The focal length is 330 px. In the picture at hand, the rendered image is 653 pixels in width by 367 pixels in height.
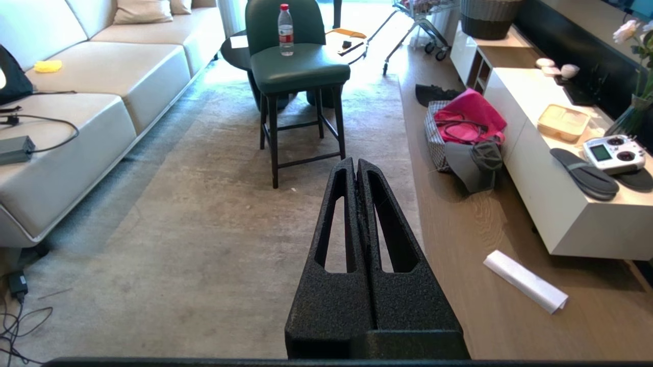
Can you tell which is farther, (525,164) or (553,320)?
(525,164)

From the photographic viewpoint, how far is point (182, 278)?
134.4 centimetres

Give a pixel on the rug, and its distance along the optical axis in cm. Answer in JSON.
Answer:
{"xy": [204, 230], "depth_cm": 153.1}

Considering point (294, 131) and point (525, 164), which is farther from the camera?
point (294, 131)

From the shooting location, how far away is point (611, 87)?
156.0cm

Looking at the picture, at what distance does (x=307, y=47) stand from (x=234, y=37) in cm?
88.7

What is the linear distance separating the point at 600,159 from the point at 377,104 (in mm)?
1458

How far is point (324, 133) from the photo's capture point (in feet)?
6.998

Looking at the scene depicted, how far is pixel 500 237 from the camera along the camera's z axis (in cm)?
150.8

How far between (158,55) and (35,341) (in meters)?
1.653

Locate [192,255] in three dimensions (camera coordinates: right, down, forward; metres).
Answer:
(-0.576, 0.284, 1.425)

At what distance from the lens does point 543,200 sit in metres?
1.370

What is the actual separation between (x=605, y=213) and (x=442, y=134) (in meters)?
0.882

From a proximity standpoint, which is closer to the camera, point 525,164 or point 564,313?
point 564,313

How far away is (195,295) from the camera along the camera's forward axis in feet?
4.225

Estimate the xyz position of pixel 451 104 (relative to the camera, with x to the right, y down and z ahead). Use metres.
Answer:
(0.767, -0.522, 2.017)

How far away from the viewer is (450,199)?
169.5 cm

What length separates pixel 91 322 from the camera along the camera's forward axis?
119.9 centimetres
